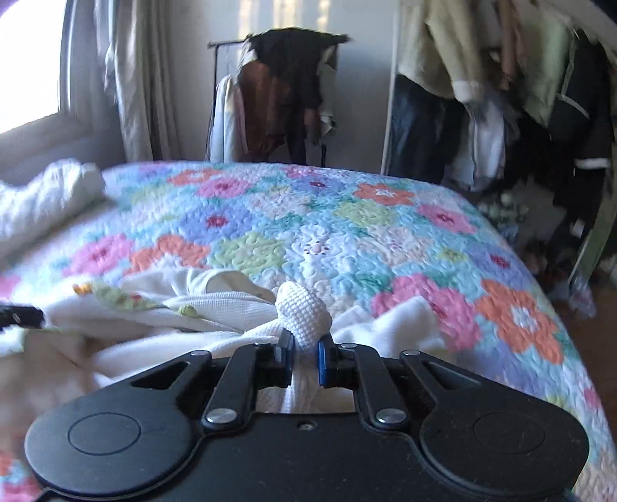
Find the depth of the quilt at (348, 239). [millimetres] Return JSON.

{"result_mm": 529}

Work out whether pixel (203, 99) or pixel (348, 278) is the more distant one. Return JSON.

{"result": "pixel (203, 99)"}

What depth does the camera see pixel (423, 176) at? [millimetres] Return JSON.

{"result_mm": 1119}

Give me the range from the camera to pixel (239, 83). [millimetres] Return JSON.

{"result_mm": 1028}

